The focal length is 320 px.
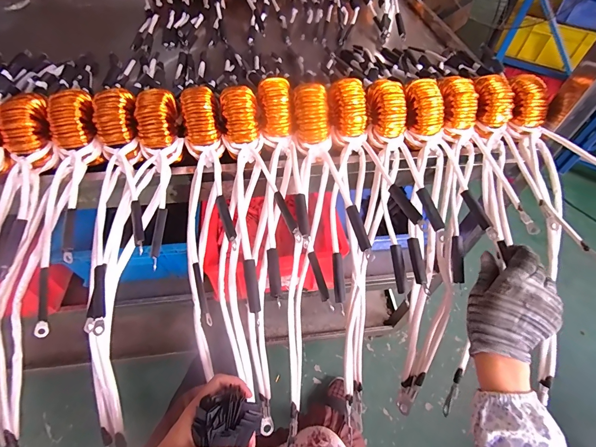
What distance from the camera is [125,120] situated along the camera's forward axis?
1.324ft

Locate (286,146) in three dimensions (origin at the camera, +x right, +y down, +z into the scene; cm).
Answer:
(-1.6, -10.7, 44.3)

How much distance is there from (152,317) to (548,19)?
2.244 meters

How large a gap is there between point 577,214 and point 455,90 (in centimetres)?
162.1

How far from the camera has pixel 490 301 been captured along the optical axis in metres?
0.353

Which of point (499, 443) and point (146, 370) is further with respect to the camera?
point (146, 370)

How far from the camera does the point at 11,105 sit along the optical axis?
1.277 ft

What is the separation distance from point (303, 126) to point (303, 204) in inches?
4.29

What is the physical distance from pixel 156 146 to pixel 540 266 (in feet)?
1.572

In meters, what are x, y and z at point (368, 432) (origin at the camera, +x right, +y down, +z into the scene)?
(0.246, 0.725, 1.108)

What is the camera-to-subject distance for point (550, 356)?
1.386 feet

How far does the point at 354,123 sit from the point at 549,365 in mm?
414

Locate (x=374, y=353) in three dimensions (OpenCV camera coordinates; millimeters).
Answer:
(292, 496, 1222)

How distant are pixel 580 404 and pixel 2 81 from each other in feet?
7.103

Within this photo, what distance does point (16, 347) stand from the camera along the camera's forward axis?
1.238ft

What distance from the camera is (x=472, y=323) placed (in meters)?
0.369

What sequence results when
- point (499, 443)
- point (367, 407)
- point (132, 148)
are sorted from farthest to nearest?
point (367, 407)
point (132, 148)
point (499, 443)

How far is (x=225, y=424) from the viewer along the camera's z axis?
1.047 ft

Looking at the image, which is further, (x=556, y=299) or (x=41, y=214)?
(x=41, y=214)

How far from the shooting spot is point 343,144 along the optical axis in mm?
454

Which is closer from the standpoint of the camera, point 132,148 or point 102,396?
point 102,396

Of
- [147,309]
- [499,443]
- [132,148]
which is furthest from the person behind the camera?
[147,309]

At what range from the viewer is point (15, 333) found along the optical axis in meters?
0.379
